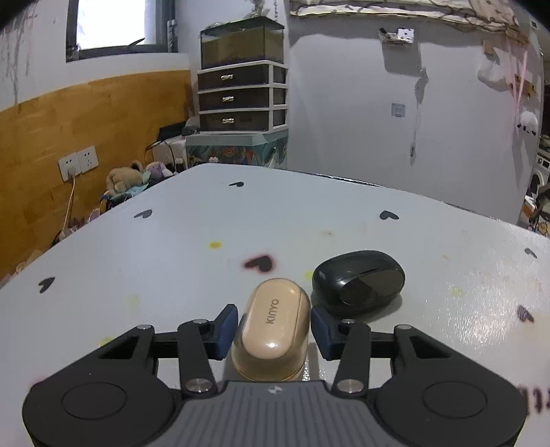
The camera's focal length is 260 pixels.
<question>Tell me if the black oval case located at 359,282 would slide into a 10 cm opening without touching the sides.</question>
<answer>yes</answer>
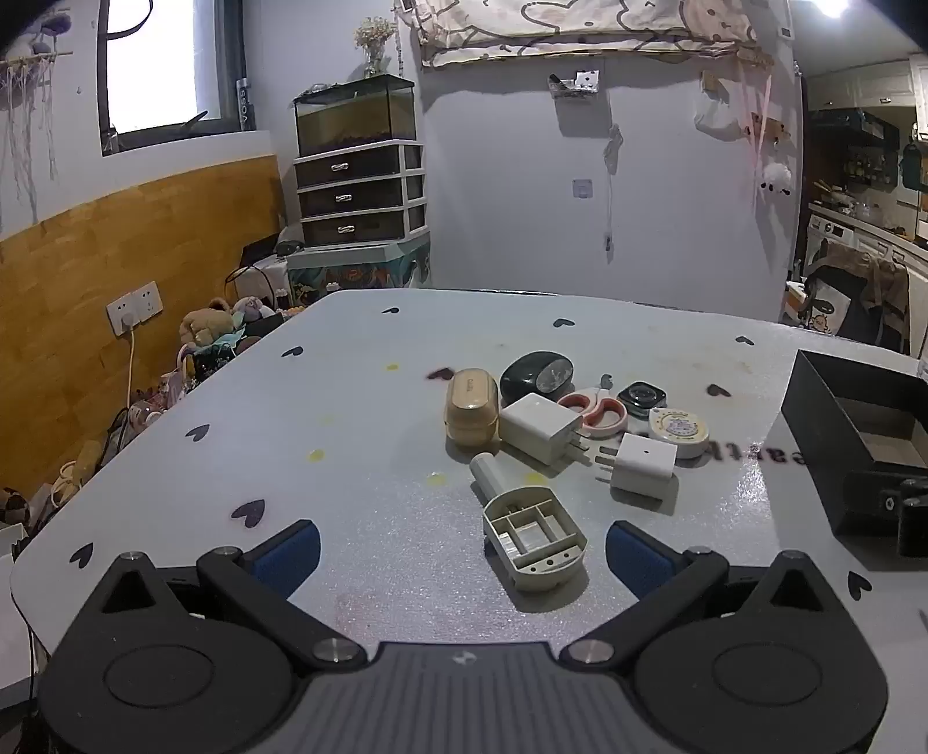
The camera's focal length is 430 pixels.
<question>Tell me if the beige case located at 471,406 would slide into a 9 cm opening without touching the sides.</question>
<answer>yes</answer>
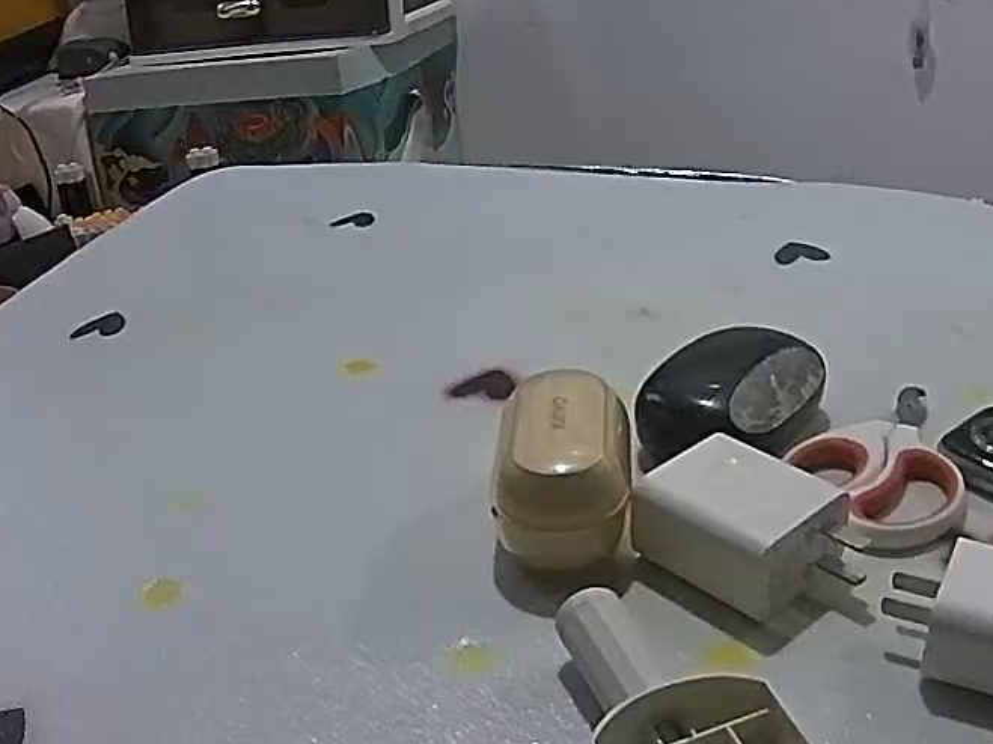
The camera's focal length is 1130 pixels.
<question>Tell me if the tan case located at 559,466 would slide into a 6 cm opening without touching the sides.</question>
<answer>yes</answer>
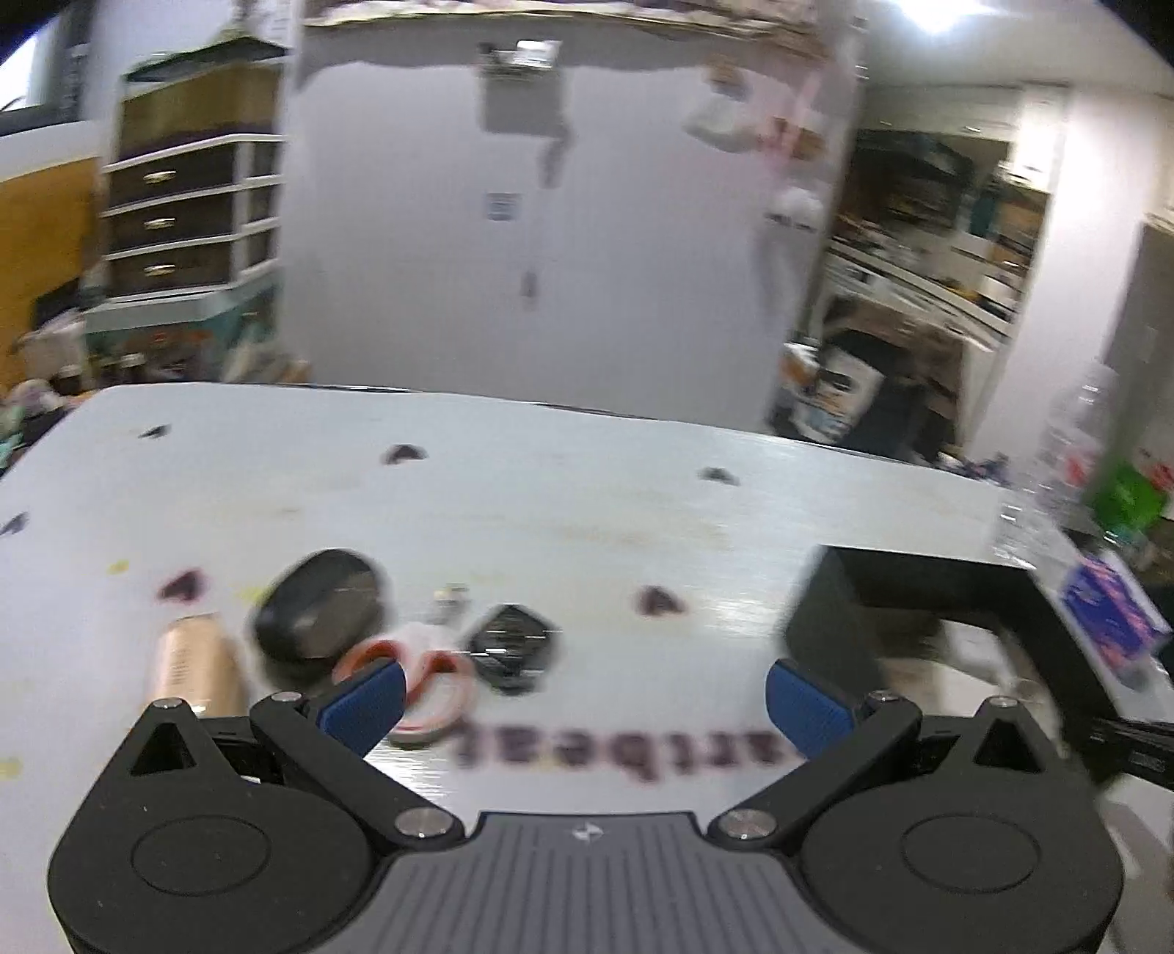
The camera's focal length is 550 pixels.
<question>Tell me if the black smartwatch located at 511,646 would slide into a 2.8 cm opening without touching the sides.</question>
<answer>no</answer>
